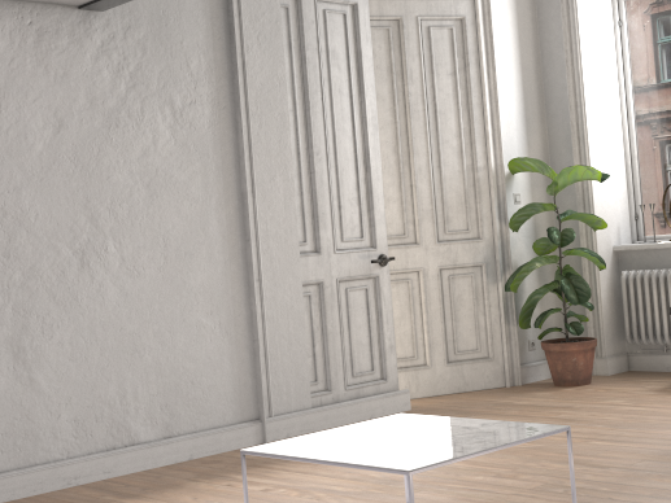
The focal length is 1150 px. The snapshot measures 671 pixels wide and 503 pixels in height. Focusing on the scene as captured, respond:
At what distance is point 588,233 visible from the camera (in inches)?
335

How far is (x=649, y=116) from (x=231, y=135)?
359 cm

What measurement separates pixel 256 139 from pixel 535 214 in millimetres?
2389

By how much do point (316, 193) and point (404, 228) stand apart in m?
1.12

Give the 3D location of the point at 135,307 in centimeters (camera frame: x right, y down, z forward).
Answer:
(-107, 30, 616)

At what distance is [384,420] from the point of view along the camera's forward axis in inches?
182

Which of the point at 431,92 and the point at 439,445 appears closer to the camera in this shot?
the point at 439,445

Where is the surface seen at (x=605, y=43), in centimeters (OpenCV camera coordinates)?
(205, -158, 868)

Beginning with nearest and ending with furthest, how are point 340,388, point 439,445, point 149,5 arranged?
point 439,445
point 149,5
point 340,388

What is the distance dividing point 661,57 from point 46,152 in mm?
4839

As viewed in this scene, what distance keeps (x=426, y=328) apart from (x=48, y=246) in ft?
10.2

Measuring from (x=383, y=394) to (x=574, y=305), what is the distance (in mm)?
1526

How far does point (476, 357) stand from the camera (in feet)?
26.9

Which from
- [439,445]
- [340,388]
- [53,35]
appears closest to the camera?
[439,445]

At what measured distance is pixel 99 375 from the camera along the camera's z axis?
19.7 ft

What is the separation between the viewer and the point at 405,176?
26.4ft

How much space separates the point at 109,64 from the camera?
612cm

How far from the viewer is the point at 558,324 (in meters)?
8.70

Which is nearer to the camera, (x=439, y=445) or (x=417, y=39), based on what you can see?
(x=439, y=445)

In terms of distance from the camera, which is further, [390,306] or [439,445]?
[390,306]

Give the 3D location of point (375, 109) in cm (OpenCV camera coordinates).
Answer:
(26, -93, 751)

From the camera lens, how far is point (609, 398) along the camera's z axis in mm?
7337

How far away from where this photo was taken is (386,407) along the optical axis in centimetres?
736
